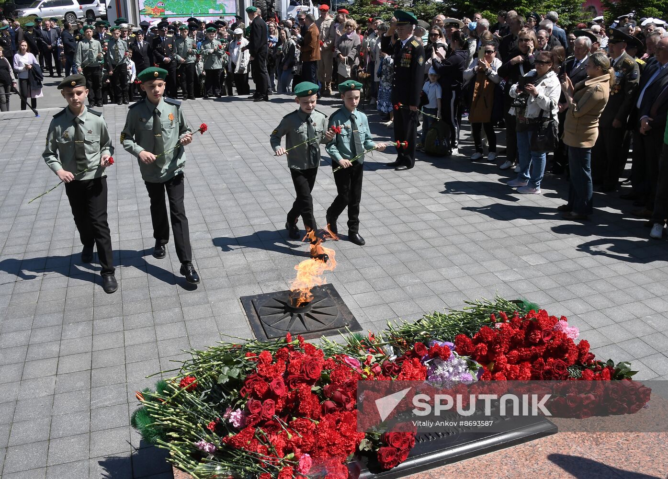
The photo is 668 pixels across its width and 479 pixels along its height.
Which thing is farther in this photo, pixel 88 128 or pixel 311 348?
pixel 88 128

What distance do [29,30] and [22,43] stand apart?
8.39 metres

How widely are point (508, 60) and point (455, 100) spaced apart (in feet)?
4.02

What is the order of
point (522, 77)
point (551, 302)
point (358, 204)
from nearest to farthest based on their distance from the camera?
point (551, 302) → point (358, 204) → point (522, 77)

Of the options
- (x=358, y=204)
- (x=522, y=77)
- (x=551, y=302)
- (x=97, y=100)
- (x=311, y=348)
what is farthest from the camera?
(x=97, y=100)

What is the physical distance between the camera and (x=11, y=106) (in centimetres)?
1675

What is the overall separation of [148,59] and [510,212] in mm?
11602

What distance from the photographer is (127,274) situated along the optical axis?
670 cm

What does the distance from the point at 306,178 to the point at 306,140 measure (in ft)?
1.51

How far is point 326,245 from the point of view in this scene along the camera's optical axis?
743 centimetres

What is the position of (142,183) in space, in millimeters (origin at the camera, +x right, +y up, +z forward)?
(-2982, 871, 9719)

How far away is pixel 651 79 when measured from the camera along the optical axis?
8.38m

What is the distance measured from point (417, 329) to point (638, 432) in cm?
152

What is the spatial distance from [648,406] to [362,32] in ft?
56.6

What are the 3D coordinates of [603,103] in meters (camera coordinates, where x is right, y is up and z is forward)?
(3.40, 1.72, 7.86)

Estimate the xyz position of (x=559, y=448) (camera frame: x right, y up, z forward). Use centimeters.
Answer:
(130, -120, 360)

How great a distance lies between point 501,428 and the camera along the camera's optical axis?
370cm

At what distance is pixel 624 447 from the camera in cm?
364

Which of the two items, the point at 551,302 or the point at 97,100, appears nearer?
the point at 551,302

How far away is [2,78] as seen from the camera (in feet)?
48.6

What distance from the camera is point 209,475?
3258 mm

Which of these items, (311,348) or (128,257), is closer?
(311,348)

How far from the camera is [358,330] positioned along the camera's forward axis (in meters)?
5.55
